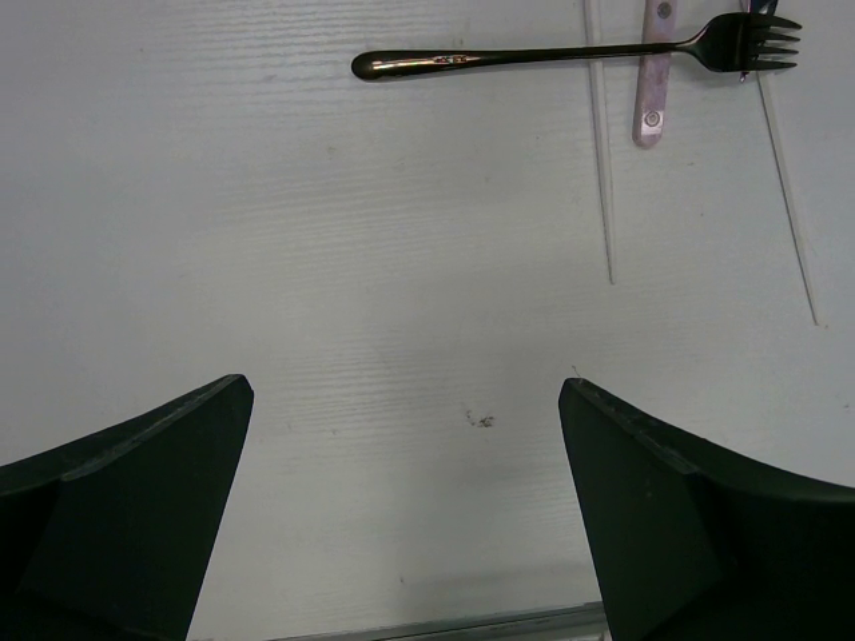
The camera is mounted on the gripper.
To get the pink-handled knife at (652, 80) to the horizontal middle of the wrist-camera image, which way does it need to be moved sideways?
Left
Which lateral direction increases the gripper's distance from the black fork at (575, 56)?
Left
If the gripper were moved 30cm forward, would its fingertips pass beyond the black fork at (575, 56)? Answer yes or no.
Yes
